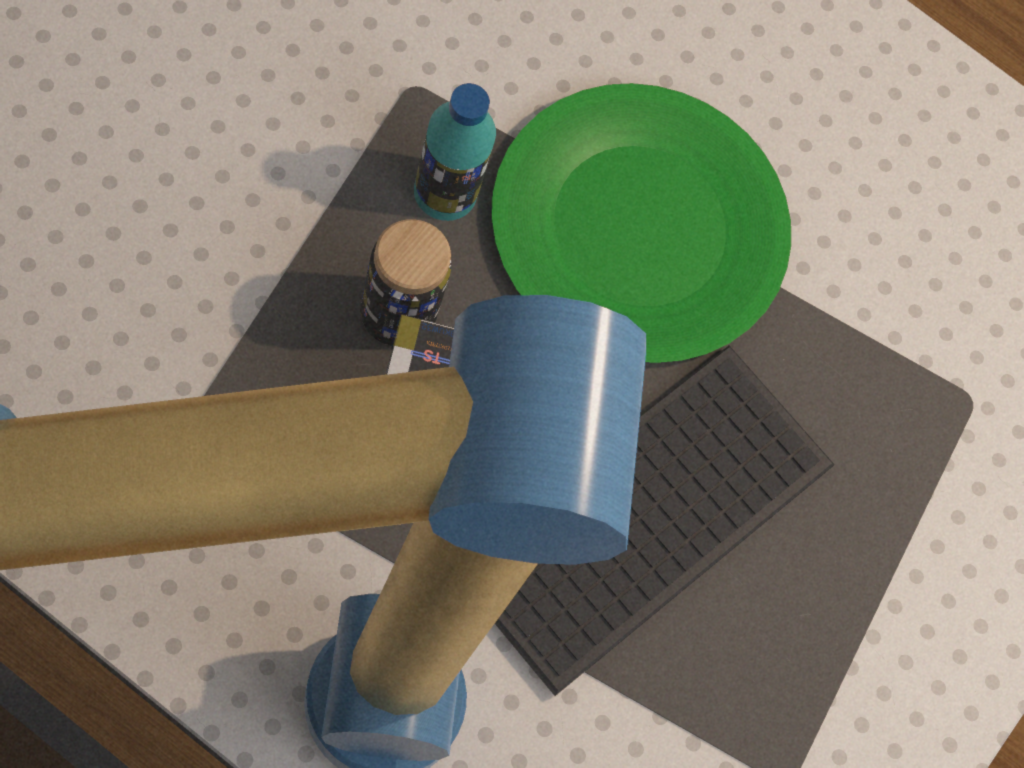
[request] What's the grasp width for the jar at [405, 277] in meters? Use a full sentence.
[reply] The span of the jar at [405, 277] from edge to edge is 0.06 m.
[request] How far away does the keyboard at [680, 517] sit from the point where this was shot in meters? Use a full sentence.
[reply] The picture puts the keyboard at [680, 517] at a depth of 1.62 m.
